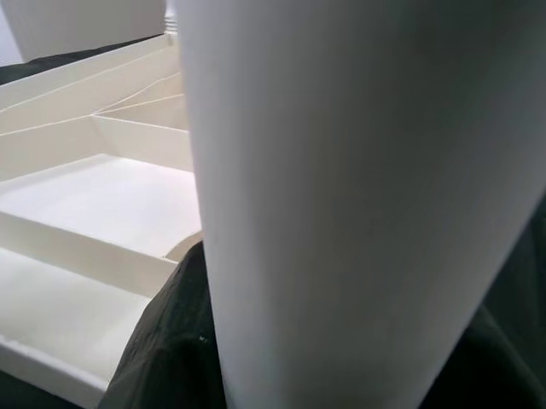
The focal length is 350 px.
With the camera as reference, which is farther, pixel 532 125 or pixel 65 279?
pixel 65 279

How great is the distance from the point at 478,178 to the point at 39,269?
0.712 feet

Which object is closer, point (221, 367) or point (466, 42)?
point (466, 42)

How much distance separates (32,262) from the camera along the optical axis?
195 millimetres

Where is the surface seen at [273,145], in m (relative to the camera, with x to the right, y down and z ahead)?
(0.000, -0.007, 0.046)

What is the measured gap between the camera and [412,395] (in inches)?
2.44

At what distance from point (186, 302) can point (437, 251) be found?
0.042 meters

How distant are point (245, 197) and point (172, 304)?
25mm

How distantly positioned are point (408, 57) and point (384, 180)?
0.050 feet

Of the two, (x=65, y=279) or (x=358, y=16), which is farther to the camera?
(x=65, y=279)

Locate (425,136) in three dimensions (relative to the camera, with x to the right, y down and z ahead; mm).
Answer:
(19, -8, 43)

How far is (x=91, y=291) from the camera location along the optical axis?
0.587ft

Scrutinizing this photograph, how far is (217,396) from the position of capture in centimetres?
5.9

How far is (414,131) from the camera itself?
1.67 inches

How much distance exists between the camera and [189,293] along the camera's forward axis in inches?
2.44

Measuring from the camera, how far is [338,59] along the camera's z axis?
0.039 metres

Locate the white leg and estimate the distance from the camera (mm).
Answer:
(358, 196), 47 mm

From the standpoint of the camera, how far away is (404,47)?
0.124 ft
